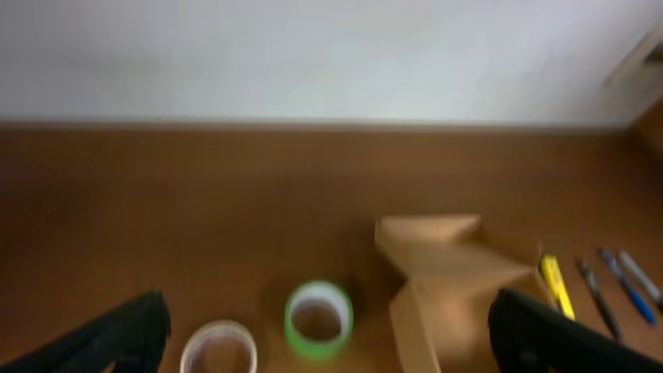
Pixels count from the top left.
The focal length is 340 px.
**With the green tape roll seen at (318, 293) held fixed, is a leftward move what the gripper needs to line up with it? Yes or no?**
yes

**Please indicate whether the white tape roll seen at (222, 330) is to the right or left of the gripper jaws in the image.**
left

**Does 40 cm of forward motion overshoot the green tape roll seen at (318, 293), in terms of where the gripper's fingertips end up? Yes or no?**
yes

